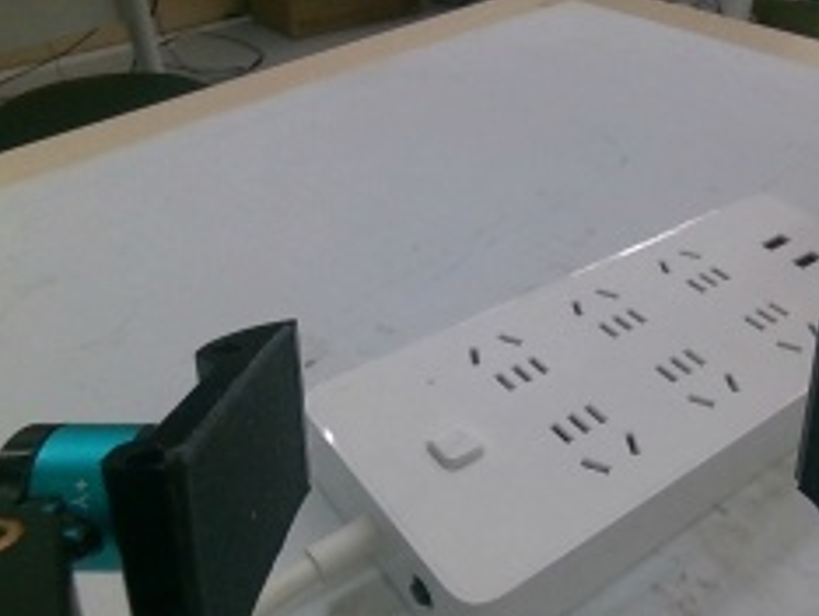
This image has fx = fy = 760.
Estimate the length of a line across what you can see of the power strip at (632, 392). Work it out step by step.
Real span: about 8.9 cm
Opposite edges: (556, 285), (713, 504)
Apparent span = sqrt((713 - 556)^2 + (504 - 285)^2) = 269 px
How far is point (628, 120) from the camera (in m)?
0.44
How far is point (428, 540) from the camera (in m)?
0.18
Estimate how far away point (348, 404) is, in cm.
21.6
